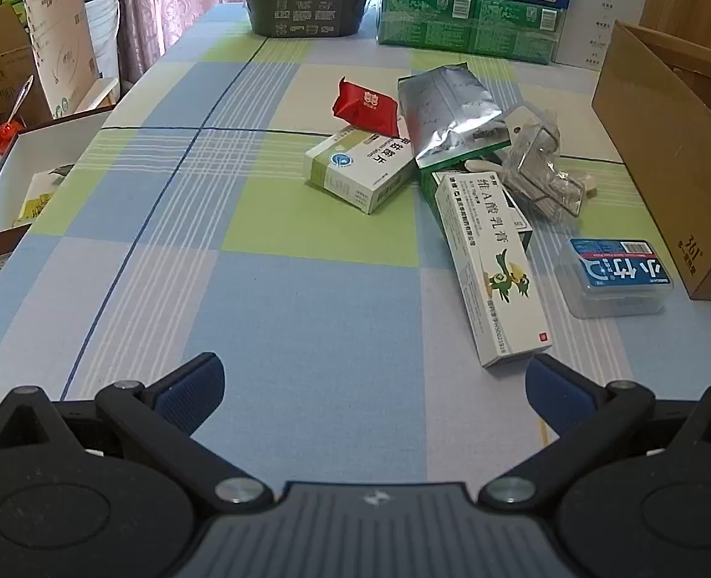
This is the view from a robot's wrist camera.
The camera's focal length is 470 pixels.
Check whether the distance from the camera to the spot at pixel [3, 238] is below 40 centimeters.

nope

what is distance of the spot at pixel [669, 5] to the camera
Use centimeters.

Estimated at 62.5 centimeters.

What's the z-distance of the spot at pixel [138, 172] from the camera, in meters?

It's roughly 0.386 meters from the lens.

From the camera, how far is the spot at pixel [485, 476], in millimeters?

Maybe 226 millimeters.

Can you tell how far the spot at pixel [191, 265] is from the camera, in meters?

Its depth is about 0.315 meters.

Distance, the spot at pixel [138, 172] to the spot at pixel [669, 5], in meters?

approx 0.958 meters

